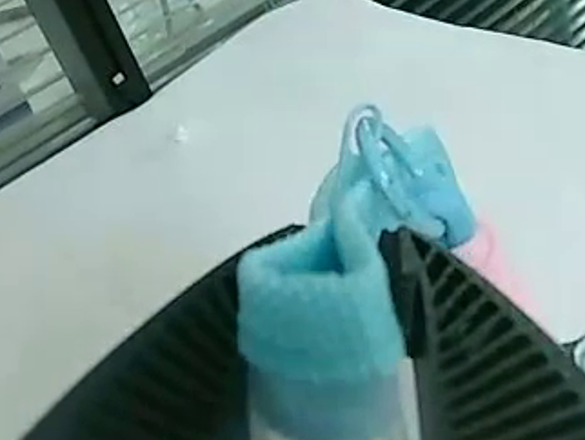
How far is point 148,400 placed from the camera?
0.322 ft

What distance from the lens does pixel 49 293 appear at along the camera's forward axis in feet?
1.27

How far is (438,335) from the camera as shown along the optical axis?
4.22 inches

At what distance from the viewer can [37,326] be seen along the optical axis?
1.235ft

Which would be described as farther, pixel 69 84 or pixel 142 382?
pixel 69 84

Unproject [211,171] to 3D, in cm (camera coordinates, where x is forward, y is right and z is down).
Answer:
(41.4, -4.0, -2.4)

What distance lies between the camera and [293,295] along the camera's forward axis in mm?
111

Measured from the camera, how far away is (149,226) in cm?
39.9

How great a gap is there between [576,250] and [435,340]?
0.710ft

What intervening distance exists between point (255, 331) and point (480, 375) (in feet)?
0.10

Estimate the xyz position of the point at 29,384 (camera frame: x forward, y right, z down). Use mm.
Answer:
(356, -105, 66)

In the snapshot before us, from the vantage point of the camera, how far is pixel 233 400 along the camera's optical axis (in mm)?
104

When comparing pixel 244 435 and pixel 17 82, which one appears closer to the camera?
pixel 244 435

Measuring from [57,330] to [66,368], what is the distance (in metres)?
0.02

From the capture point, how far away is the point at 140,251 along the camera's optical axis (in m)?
0.39

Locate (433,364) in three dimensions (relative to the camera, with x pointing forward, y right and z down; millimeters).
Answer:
(103, 18, 18)

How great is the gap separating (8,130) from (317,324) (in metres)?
0.56

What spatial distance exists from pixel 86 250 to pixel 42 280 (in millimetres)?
23

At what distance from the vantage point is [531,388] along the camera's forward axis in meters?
0.09

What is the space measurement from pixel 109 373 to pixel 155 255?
284mm
